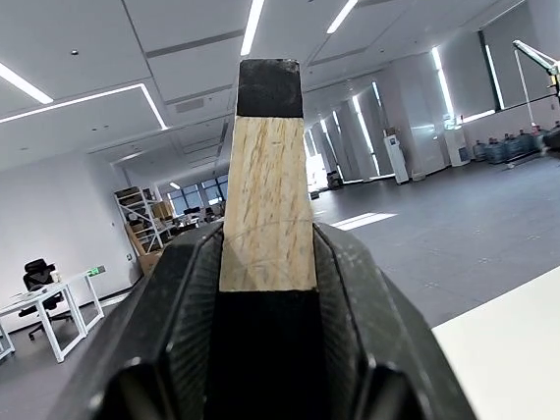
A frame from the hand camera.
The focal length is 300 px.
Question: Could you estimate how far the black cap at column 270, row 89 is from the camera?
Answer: 11.7 centimeters

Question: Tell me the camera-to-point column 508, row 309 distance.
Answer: 54.1 centimeters

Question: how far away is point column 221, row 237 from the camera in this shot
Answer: 8.6 centimeters

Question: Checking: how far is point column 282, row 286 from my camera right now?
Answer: 8.1 centimeters

